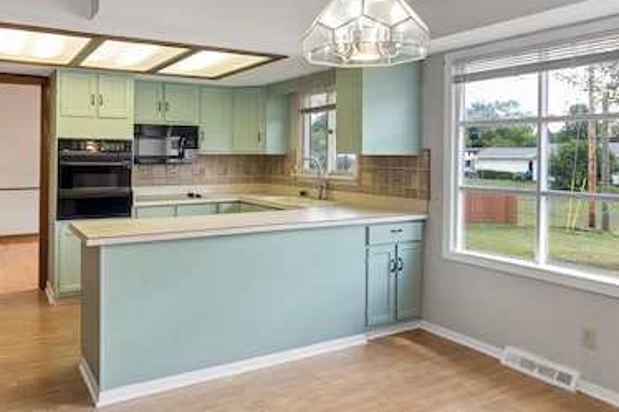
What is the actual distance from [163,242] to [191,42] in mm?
1397

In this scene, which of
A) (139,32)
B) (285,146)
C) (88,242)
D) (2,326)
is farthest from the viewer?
(285,146)

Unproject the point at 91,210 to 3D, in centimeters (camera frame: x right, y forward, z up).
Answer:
(-198, 457, -5)

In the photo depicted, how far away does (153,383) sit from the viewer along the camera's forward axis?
115 inches

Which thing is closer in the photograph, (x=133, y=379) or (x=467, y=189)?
(x=133, y=379)

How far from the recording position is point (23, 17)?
9.05 feet

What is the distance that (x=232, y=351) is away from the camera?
323 cm

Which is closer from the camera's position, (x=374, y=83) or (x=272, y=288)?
(x=272, y=288)

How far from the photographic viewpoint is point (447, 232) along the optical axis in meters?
4.05

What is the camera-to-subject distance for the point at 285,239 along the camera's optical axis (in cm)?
343

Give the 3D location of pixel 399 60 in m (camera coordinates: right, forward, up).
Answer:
(0.40, 2.39, 0.66)

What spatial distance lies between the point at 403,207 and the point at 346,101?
97 cm

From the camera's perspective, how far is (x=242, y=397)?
2931 millimetres

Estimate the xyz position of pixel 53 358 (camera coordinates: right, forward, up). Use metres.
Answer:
(-1.70, 3.34, -1.01)

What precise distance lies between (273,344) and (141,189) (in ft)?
8.83

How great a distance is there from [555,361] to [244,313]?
6.33 feet

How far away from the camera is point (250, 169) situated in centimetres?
620

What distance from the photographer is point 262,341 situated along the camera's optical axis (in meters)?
3.36

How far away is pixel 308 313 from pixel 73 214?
2.35 metres

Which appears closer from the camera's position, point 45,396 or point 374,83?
point 45,396

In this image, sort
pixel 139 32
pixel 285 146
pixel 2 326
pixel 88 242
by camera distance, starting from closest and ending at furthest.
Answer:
1. pixel 88 242
2. pixel 139 32
3. pixel 2 326
4. pixel 285 146

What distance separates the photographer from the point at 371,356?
3.63 metres

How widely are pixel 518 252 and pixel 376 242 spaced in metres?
0.95
